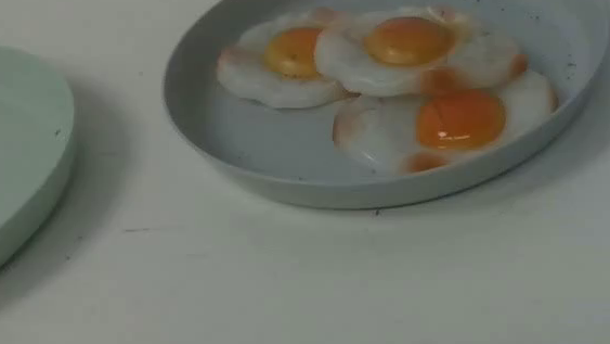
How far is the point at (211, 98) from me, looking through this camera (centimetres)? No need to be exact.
47 cm
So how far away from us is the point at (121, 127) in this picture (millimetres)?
475 mm
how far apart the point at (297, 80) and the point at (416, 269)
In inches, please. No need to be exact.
5 in
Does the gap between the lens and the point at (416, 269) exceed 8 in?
yes
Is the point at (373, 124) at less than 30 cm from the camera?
no
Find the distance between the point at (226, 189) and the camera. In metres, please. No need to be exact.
0.42 m
